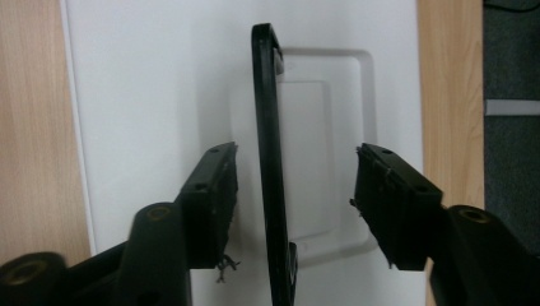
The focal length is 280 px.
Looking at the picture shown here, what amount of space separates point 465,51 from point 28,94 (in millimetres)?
472

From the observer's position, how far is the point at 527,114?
119.3cm

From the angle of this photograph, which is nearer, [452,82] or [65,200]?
[65,200]

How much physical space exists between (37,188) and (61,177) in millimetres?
19

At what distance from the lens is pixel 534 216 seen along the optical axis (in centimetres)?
128.3

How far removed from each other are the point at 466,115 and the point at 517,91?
1.202 meters

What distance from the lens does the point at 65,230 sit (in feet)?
0.770

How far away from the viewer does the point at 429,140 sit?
34.5 centimetres

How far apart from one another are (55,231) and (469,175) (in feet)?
1.551

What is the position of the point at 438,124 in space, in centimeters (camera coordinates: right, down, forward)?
(21.5, -3.7, 34.8)

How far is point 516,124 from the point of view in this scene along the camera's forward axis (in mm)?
1211

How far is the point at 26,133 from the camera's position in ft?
0.728

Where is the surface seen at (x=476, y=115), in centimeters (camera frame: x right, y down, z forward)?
(27.7, -5.1, 36.6)

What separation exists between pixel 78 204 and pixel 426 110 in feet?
1.267

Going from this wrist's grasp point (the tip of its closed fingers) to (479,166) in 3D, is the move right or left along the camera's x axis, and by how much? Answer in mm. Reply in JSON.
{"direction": "right", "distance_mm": 278}

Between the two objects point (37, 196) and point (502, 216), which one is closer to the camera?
point (37, 196)

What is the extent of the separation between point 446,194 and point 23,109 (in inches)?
18.13

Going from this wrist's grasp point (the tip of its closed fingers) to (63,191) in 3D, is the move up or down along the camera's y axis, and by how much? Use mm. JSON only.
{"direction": "down", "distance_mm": 24}

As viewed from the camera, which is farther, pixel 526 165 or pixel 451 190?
pixel 526 165

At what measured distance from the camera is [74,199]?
235 millimetres

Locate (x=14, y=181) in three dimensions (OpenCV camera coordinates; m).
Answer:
(-0.206, 0.023, 0.222)

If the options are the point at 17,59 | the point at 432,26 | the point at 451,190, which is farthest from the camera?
the point at 451,190

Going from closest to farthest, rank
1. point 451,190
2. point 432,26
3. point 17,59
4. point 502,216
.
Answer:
1. point 17,59
2. point 432,26
3. point 451,190
4. point 502,216

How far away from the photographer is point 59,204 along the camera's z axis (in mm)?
232

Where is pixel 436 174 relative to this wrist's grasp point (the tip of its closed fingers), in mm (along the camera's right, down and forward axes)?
(206, 18, 240)

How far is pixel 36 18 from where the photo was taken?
0.220m

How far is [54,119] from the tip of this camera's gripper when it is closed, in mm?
222
